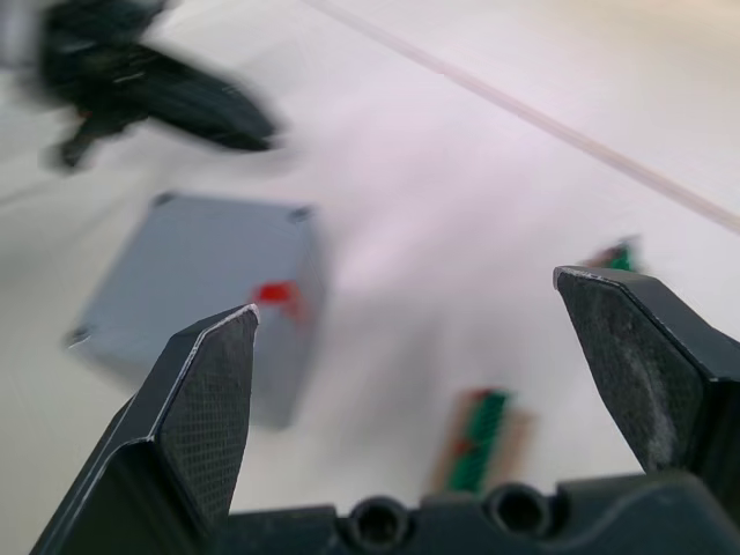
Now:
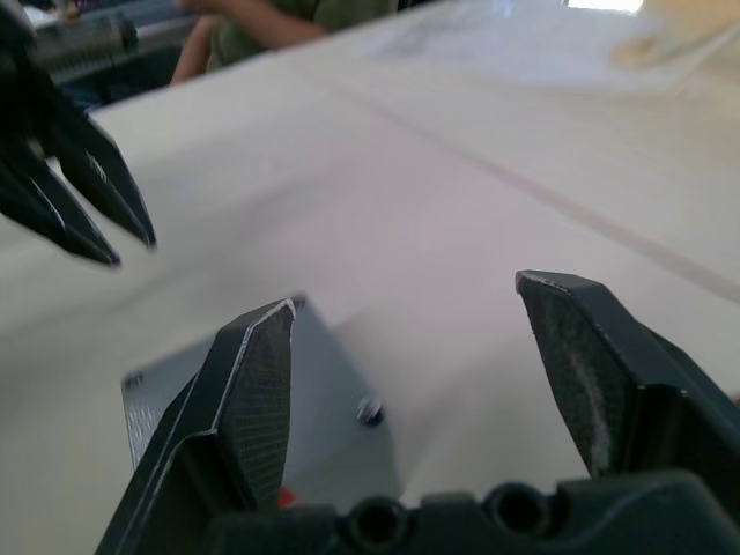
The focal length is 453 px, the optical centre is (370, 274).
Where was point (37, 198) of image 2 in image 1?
out of view
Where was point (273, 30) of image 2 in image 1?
out of view
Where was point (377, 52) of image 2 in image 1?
out of view
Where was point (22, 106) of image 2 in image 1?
out of view
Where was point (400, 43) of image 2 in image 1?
out of view
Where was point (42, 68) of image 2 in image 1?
out of view
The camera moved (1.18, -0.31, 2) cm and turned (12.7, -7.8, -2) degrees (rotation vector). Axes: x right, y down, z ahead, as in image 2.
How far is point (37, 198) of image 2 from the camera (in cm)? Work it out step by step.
Match in image 1: out of view, so can't triangulate
Depth ≈ 15.4 cm
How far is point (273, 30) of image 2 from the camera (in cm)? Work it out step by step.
Match in image 1: out of view, so can't triangulate
Depth ≈ 85.1 cm
